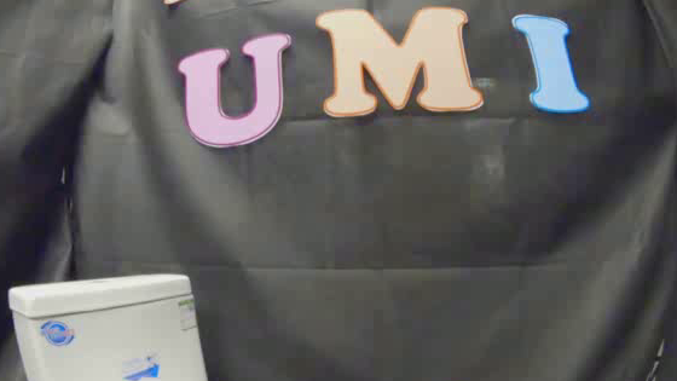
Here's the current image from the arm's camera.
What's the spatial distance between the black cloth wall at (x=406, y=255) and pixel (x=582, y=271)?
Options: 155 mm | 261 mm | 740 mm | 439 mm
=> 439 mm
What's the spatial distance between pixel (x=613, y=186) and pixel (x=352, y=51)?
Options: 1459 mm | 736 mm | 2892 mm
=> 736 mm
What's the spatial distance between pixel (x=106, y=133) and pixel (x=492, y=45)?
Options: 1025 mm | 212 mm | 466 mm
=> 1025 mm
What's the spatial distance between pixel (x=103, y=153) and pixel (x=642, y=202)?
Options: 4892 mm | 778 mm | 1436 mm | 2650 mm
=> 1436 mm
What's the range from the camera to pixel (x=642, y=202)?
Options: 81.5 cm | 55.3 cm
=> 81.5 cm
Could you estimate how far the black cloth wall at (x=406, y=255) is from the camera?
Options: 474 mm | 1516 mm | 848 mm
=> 848 mm
